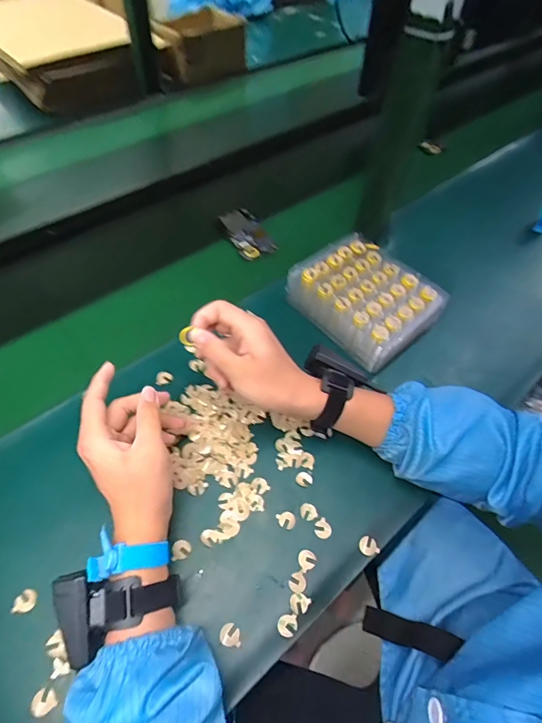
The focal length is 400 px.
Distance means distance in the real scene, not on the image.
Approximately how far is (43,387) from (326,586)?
0.419 meters

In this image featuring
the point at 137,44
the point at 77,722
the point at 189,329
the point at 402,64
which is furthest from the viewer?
the point at 137,44

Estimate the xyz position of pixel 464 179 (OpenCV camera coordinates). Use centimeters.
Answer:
(46.0, -43.3, 95.5)

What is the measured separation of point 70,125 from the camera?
0.918 metres

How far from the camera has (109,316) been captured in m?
0.569

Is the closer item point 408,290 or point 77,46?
point 408,290

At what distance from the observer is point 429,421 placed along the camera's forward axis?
0.407 m

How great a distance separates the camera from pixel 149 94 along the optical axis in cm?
95.7

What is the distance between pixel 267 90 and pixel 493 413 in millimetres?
1172

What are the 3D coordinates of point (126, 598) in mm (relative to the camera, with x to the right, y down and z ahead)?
(-116, 191, 323)

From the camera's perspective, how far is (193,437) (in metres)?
0.469

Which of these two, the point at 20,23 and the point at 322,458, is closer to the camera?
the point at 322,458

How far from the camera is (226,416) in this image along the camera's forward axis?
489mm

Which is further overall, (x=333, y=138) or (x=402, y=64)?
(x=333, y=138)

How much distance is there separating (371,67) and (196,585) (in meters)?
0.886

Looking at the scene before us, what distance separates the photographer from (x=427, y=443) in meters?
0.407

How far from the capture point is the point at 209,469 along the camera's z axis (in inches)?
17.73

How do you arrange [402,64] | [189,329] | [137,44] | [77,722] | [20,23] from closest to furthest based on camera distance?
[77,722] < [189,329] < [402,64] < [137,44] < [20,23]

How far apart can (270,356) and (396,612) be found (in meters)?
0.389

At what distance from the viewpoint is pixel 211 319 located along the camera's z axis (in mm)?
412

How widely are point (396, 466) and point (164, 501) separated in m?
0.249

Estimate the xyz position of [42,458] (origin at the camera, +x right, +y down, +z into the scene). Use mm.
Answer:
(-251, 106, 441)

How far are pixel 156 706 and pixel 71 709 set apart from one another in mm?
62
